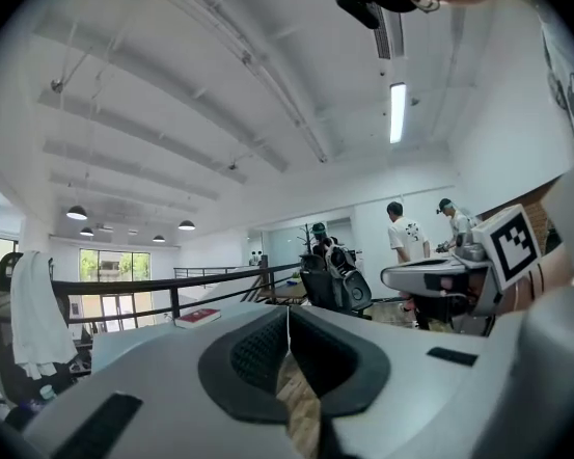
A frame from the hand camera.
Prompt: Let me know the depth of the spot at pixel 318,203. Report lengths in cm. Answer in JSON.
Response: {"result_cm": 393}

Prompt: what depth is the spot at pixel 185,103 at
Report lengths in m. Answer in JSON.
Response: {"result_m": 1.78}

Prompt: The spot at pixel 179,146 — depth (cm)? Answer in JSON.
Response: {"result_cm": 297}

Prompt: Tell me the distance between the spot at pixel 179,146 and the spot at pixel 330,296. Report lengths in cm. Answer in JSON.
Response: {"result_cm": 416}

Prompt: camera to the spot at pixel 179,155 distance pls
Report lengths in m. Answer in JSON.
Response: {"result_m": 3.02}

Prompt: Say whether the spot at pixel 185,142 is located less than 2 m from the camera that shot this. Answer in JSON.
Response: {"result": false}

